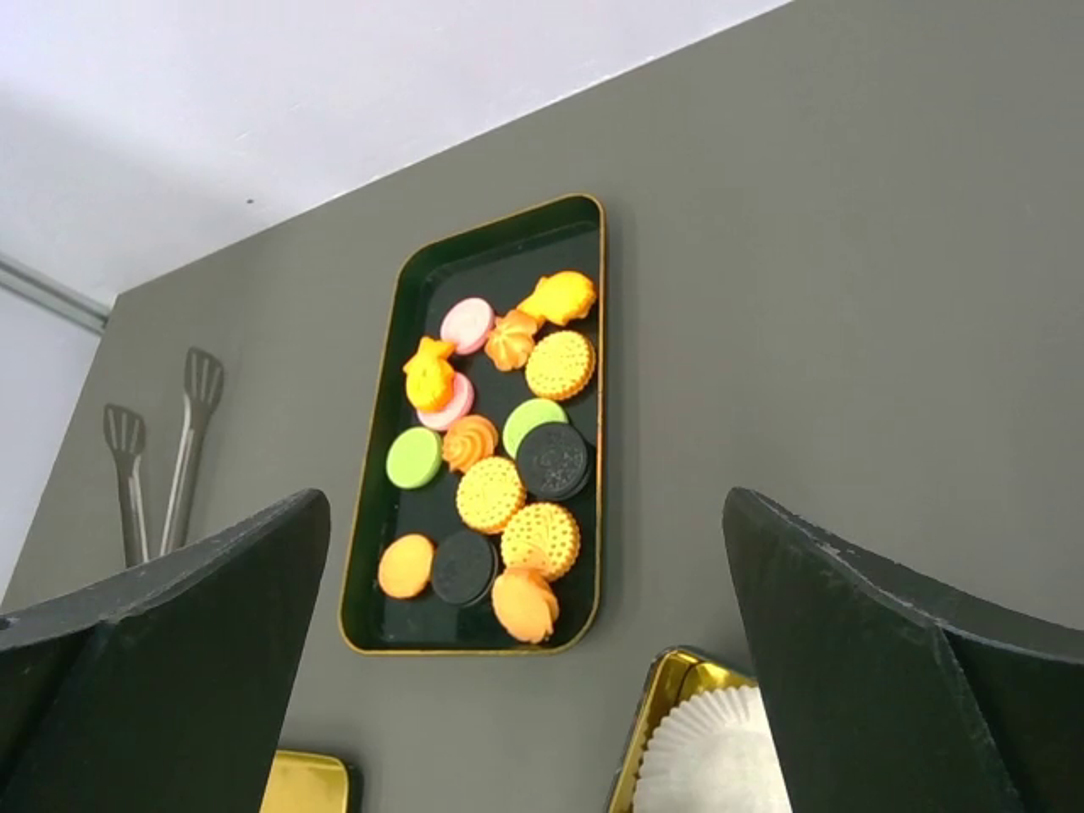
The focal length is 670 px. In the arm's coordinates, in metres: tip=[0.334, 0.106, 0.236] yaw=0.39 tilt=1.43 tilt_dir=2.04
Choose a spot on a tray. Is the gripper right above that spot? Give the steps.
Tray: at (495, 261)
Spot straight below the gripper: (750, 660)
Error right in the image ~ -0.146 m
Error up in the image ~ 0.305 m
Image right, in the arm's axes = (cos(yaw), sin(yaw)) = (cos(0.39), sin(0.39)) = (0.925, 0.380)
Image up, in the arm's axes = (-sin(yaw), cos(yaw)) = (-0.380, 0.925)
Move = error right * image right + error up * image up = -0.146 * (0.925, 0.380) + 0.305 * (-0.380, 0.925) = (-0.251, 0.227) m
Target = tip + move = (0.334, 0.106) + (-0.251, 0.227) = (0.083, 0.333) m
Length of the move = sqrt((-0.251)**2 + 0.227**2) = 0.338 m
Lined up (within 0.02 m)? 0.338 >= 0.02, so no
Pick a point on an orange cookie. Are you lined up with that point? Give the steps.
Orange cookie: at (403, 571)
Spot straight below the gripper: (750, 660)
Error right in the image ~ -0.205 m
Error up in the image ~ 0.069 m
Image right, in the arm's axes = (cos(yaw), sin(yaw)) = (cos(0.39), sin(0.39)) = (0.925, 0.380)
Image up, in the arm's axes = (-sin(yaw), cos(yaw)) = (-0.380, 0.925)
Move = error right * image right + error up * image up = -0.205 * (0.925, 0.380) + 0.069 * (-0.380, 0.925) = (-0.216, -0.014) m
Target = tip + move = (0.334, 0.106) + (-0.216, -0.014) = (0.118, 0.092) m
Length of the move = sqrt((-0.216)**2 + (-0.014)**2) = 0.216 m
Lined up (within 0.02 m)? 0.216 >= 0.02, so no
